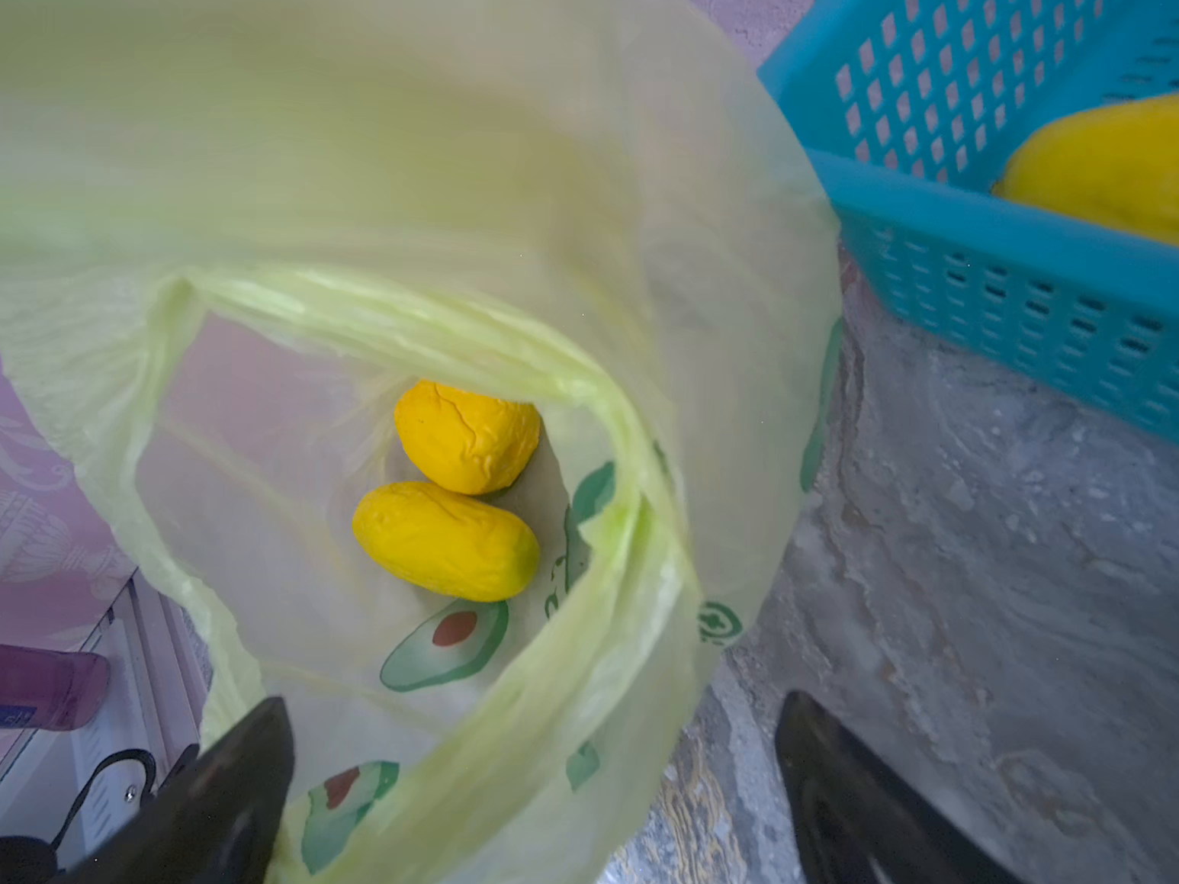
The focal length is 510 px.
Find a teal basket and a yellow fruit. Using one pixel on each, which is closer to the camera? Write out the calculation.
Teal basket: at (913, 81), depth ≈ 18.1 cm
Yellow fruit: at (445, 541), depth ≈ 24.2 cm
Depths: 18.1 < 24.2
Answer: teal basket
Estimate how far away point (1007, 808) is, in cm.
15.0
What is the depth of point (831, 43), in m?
0.162
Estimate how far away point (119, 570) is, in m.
0.468
